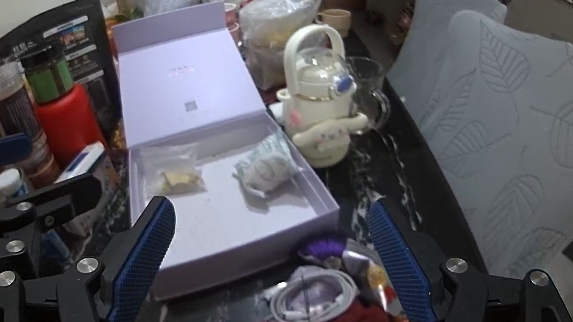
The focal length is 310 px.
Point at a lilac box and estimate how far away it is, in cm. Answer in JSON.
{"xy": [186, 85], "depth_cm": 50.4}
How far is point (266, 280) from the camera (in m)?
0.31
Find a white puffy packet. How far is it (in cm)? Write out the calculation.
Location: (268, 166)
Opposite edges: (253, 150), (281, 184)
Span in pixels = sqrt((281 - 253)^2 + (184 - 150)^2) = 44 px
Actual span ≈ 5.7 cm
Depth = focal length * actual span / span in pixels = 310 * 5.7 / 44 = 40.2 cm
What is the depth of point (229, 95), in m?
0.50
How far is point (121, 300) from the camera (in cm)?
6.5
